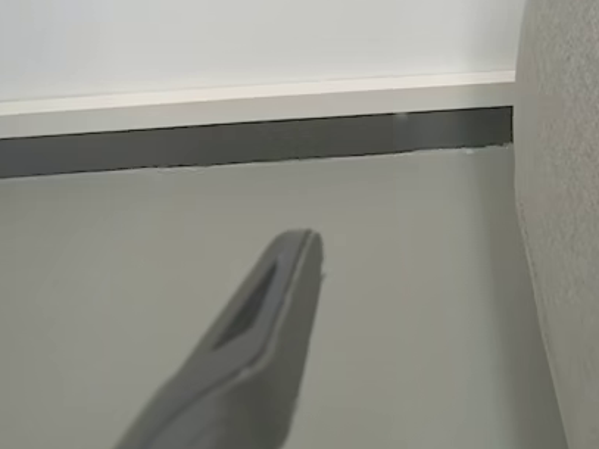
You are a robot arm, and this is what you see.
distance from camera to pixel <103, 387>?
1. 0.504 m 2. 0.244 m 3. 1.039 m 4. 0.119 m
1. 0.504 m
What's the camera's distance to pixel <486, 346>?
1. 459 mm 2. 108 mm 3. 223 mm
1. 459 mm
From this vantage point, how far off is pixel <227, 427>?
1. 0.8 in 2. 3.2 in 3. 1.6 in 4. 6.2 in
2. 3.2 in
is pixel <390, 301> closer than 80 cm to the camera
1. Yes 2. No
1. Yes
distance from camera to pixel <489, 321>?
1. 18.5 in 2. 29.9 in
1. 18.5 in
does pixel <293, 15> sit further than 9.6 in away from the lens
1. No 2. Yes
2. Yes
